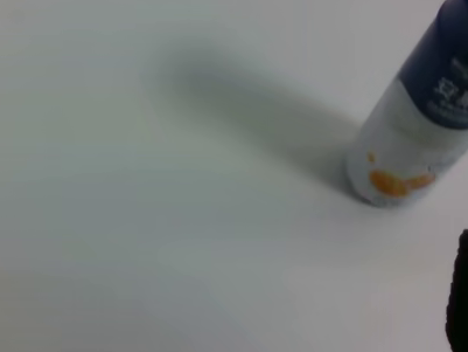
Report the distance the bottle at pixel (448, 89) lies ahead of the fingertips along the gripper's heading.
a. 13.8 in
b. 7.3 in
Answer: b.
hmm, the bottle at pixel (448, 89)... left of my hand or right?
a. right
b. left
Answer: a.
